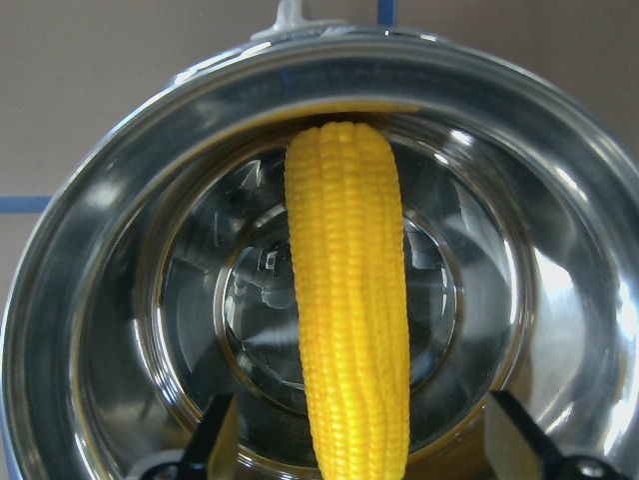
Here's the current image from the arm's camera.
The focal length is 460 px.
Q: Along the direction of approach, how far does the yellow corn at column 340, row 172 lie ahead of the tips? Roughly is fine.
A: Roughly 0.02 m.
